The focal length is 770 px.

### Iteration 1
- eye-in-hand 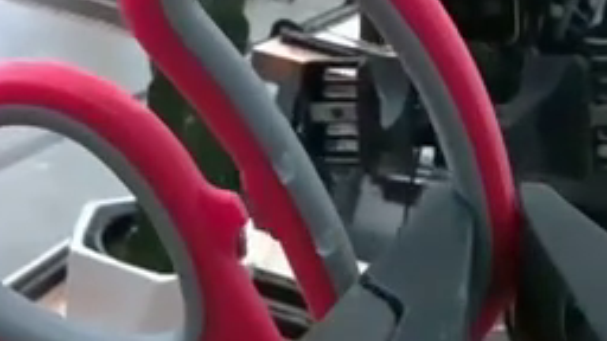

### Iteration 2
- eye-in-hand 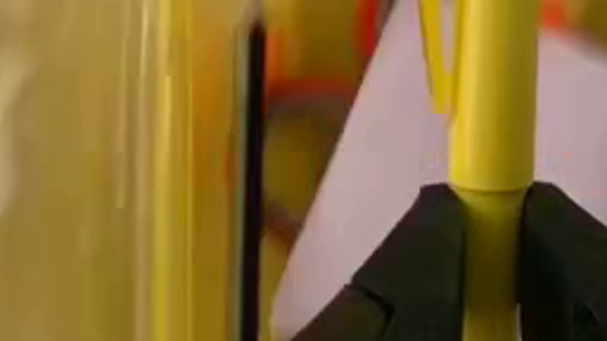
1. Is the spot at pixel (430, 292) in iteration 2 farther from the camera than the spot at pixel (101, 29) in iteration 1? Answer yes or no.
no
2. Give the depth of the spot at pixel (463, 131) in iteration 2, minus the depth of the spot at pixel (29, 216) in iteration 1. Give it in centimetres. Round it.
-261cm
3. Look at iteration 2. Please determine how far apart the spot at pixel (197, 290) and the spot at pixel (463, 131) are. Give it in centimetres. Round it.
12cm
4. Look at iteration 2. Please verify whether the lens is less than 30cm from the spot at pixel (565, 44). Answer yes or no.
yes
